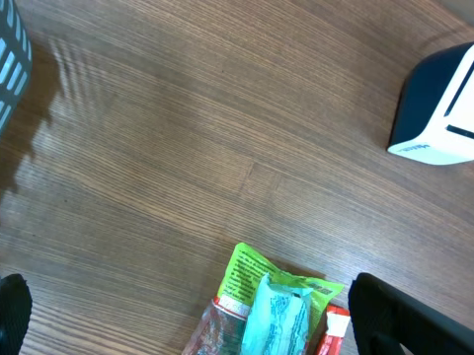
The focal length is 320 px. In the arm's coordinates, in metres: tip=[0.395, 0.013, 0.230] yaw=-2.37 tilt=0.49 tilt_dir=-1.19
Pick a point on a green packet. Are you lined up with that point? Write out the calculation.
Green packet: pixel (248, 265)
Spot straight below the gripper: (145, 208)
Offset right in the picture ≈ 0.105 m
Offset up in the picture ≈ -0.059 m
Picture right, in the arm's axes = (cos(yaw), sin(yaw)) = (cos(-2.37), sin(-2.37)) = (-0.717, -0.697)
Picture up, in the arm's axes = (-sin(yaw), cos(yaw)) = (0.697, -0.717)
Move = offset right × picture right + offset up × picture up = 0.105 × (-0.717, -0.697) + (-0.059) × (0.697, -0.717) = (-0.116, -0.031) m
Target = tip + move = (0.395, 0.013) + (-0.116, -0.031) = (0.279, -0.018) m
Length of the move = √((-0.116)² + (-0.031)²) = 0.120 m
Lined up (within 0.02 m)? 0.120 ≥ 0.02, so no
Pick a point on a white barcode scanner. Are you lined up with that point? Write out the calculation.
White barcode scanner: pixel (450, 118)
Spot straight below the gripper: (145, 208)
Offset right in the picture ≈ 0.303 m
Offset up in the picture ≈ 0.095 m
Picture right, in the arm's axes = (cos(yaw), sin(yaw)) = (cos(-2.37), sin(-2.37)) = (-0.717, -0.697)
Picture up, in the arm's axes = (-sin(yaw), cos(yaw)) = (0.697, -0.717)
Move = offset right × picture right + offset up × picture up = 0.303 × (-0.717, -0.697) + 0.095 × (0.697, -0.717) = (-0.151, -0.279) m
Target = tip + move = (0.395, 0.013) + (-0.151, -0.279) = (0.244, -0.266) m
Length of the move = √((-0.151)² + (-0.279)²) = 0.317 m
Lined up (within 0.02 m)? 0.317 ≥ 0.02, so no
